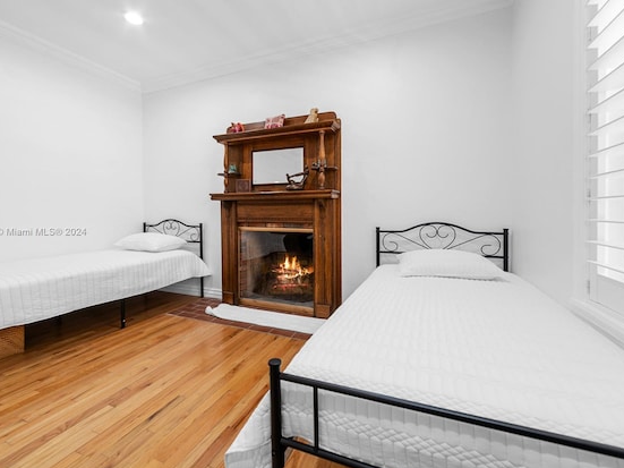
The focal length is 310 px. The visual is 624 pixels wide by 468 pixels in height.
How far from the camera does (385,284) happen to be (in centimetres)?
197

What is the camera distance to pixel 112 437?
4.55 ft

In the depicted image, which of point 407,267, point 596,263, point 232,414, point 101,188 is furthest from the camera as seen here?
point 101,188

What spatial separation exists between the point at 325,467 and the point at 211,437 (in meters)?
0.54

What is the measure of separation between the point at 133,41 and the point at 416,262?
339 cm

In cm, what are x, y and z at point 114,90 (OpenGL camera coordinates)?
(-242, 176, -368)

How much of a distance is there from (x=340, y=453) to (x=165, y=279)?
275 cm

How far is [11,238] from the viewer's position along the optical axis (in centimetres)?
281

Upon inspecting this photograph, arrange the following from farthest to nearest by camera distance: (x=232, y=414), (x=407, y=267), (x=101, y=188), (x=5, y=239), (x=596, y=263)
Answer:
(x=101, y=188)
(x=5, y=239)
(x=407, y=267)
(x=232, y=414)
(x=596, y=263)

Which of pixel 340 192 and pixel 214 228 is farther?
pixel 214 228

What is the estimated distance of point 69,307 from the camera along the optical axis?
7.61 feet

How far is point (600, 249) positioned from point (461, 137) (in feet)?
5.28

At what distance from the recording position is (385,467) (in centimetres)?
84

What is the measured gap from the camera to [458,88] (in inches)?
105

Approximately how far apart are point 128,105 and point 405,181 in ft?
11.7

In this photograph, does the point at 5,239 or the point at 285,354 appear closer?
the point at 285,354

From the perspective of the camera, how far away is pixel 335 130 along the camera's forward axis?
9.62 feet

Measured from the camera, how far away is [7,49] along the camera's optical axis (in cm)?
275

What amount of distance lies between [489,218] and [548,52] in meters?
1.26

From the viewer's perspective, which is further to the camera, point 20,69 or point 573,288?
point 20,69

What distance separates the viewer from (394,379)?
2.83 feet

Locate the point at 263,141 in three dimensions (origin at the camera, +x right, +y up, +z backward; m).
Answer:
(-0.53, 1.00, -3.28)

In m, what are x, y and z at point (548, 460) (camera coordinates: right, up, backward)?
(0.53, -0.51, -0.70)
